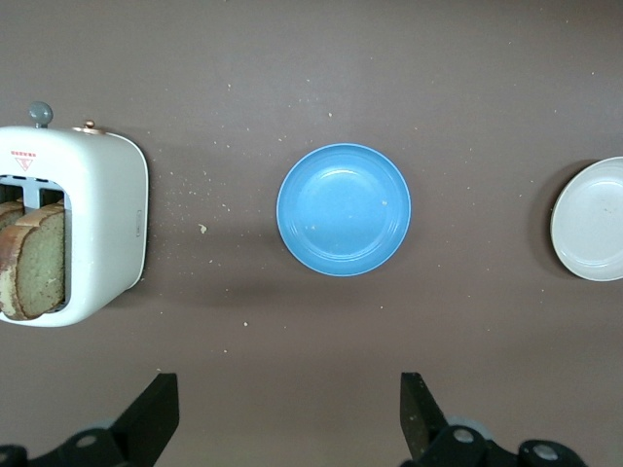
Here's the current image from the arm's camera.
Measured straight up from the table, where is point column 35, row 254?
0.205 m
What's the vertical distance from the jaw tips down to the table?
0.424 m
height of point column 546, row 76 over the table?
0.000 m
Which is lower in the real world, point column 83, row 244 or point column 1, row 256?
point column 83, row 244
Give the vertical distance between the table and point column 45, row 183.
0.157 m
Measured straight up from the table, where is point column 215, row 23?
0.000 m
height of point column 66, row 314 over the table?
0.159 m
